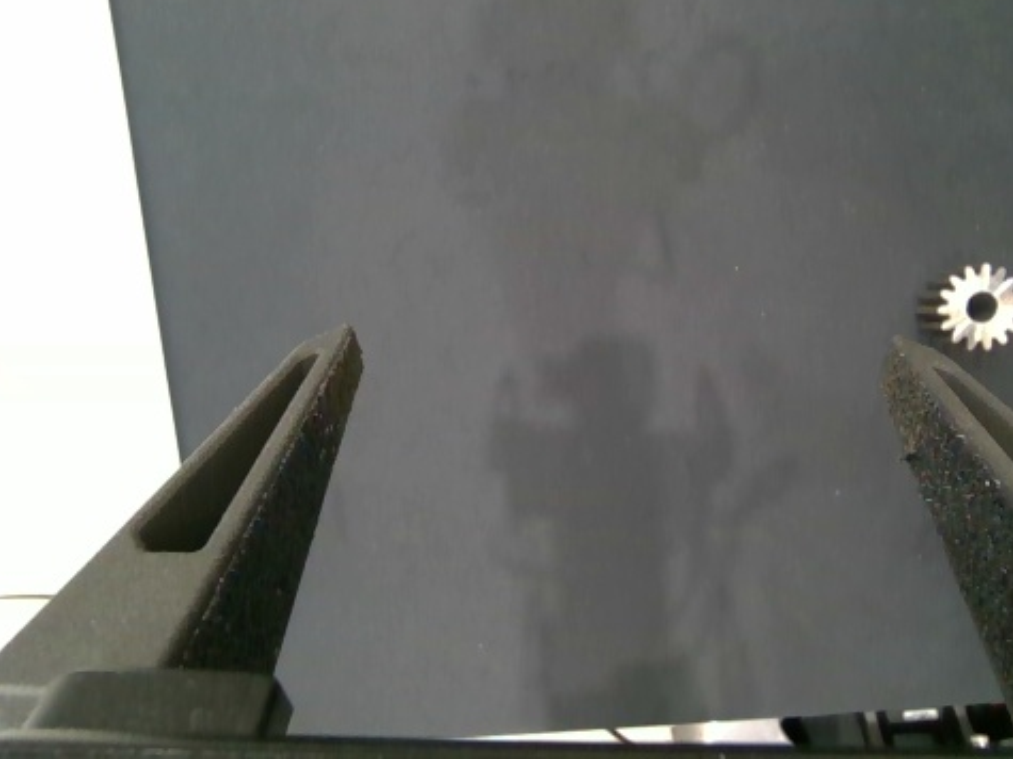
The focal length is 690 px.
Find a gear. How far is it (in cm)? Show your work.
Position in the image: (973, 310)
Edge pixels: (956, 275), (994, 342)
Size in pixels = √((994 − 956)² + (342 − 275)²) = 77 px
Physical size ≈ 3.8 cm
Depth = focal length × physical size ÷ size in pixels = 690 × 3.8 ÷ 77 = 34.1 cm
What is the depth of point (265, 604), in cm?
8.3
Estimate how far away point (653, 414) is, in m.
0.38
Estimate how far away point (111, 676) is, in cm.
6.1
